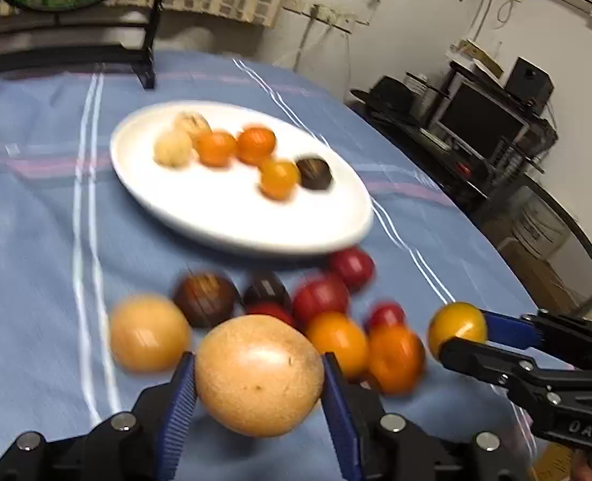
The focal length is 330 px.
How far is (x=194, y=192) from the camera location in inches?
11.00

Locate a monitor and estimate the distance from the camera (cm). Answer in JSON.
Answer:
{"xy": [483, 121], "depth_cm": 131.4}

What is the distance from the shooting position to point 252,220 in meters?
0.281

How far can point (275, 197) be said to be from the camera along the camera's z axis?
0.308 m

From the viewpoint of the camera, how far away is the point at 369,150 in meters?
0.518

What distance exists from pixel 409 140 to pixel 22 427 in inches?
53.08

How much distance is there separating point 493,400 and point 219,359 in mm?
258

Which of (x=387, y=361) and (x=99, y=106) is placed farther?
(x=99, y=106)

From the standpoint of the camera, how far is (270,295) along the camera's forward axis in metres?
0.204

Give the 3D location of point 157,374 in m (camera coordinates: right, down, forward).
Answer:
(-0.070, 0.068, 0.148)

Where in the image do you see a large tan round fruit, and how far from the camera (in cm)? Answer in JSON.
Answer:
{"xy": [259, 375], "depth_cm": 9.5}

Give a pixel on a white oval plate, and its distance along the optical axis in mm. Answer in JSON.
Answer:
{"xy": [236, 218], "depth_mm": 274}

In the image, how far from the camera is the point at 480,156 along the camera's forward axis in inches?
52.43

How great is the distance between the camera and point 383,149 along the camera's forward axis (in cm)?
55.5

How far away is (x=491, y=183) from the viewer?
1.071 metres

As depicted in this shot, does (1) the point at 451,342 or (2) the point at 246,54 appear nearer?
(1) the point at 451,342

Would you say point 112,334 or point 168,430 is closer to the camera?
point 168,430

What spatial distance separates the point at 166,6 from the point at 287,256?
1.037 m

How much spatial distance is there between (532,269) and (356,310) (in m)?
1.160

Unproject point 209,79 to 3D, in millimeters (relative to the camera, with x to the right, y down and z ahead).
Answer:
(-146, -296, 537)
